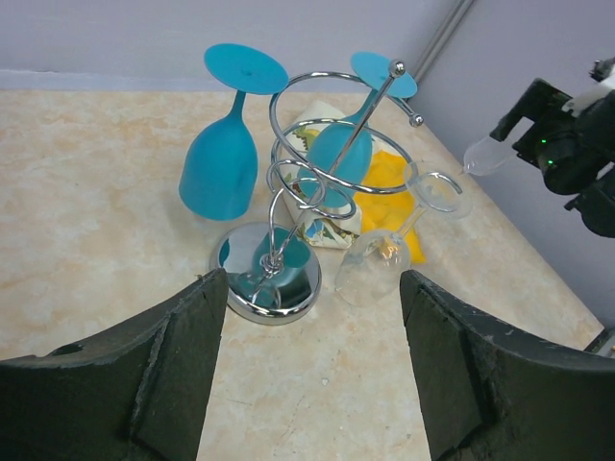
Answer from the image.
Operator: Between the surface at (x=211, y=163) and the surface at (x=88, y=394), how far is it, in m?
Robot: Approximately 0.334 m.
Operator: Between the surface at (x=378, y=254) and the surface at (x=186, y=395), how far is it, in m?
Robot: Approximately 0.318 m.
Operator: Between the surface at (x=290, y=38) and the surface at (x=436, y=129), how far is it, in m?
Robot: Approximately 0.472 m.
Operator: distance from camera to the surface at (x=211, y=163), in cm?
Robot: Approximately 37.3 cm.
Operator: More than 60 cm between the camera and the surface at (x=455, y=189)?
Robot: No.
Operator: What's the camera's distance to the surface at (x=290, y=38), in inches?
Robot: Approximately 27.9 in.
